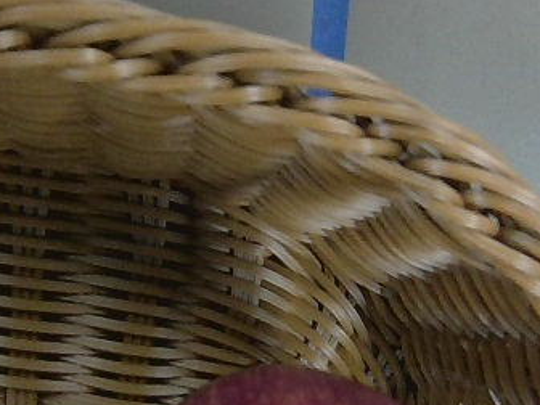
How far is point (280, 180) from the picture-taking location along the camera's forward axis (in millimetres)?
174

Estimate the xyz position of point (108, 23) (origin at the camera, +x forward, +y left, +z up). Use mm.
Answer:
(135, 29, 32)

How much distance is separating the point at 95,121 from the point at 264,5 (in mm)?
69

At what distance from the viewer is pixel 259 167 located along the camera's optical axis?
0.558 feet

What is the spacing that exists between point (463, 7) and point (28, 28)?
127 mm

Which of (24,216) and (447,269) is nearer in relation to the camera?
(447,269)

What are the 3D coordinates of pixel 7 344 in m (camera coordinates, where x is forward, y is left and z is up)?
(0.199, 0.072, -0.039)

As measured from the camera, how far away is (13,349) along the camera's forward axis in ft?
0.662

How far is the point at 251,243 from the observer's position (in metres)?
0.203

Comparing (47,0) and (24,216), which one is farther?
(24,216)

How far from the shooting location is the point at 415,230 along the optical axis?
162 mm

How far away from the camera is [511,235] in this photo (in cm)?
15.1

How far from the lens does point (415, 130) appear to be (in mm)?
142

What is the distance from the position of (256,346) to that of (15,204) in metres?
0.076

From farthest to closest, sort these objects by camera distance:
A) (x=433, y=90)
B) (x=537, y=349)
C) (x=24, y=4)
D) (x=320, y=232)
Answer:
(x=433, y=90), (x=320, y=232), (x=537, y=349), (x=24, y=4)

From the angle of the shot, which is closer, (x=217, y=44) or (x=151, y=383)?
(x=217, y=44)

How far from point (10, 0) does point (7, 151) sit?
0.065m

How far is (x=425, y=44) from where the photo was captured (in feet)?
0.702

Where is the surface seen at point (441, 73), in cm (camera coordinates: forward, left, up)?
(21.6, -4.8, 3.6)

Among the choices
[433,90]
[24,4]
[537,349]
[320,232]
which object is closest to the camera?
[24,4]

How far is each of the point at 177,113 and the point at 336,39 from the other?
78 millimetres

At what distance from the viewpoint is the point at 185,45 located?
13.6 centimetres

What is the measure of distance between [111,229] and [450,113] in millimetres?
101
